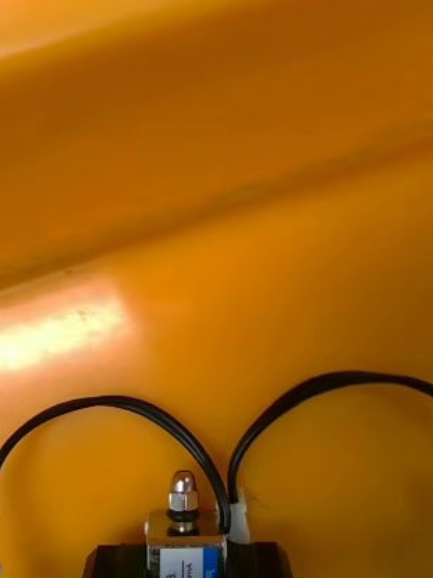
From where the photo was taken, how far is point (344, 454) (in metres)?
0.109

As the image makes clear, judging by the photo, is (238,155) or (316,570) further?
(316,570)

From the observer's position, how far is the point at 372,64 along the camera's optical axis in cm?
6.9

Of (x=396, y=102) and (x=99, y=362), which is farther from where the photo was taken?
(x=99, y=362)

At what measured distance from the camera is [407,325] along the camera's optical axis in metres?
0.112

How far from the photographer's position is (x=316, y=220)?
0.371 ft

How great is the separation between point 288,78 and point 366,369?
65 millimetres

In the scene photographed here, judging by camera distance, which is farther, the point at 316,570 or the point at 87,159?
the point at 316,570

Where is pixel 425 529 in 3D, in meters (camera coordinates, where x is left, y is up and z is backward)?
(-0.041, -0.047, -0.108)

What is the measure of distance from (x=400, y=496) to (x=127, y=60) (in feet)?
0.314

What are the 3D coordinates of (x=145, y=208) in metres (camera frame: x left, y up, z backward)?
(0.012, 0.014, -0.093)

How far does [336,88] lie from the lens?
0.072m

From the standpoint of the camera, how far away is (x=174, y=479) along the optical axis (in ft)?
0.339

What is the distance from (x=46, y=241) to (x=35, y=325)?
0.024 metres

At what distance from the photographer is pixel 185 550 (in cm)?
9.3

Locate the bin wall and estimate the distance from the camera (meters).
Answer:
[205, 149], 0.077 meters

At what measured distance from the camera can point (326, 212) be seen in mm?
113

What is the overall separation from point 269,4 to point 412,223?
2.91 inches
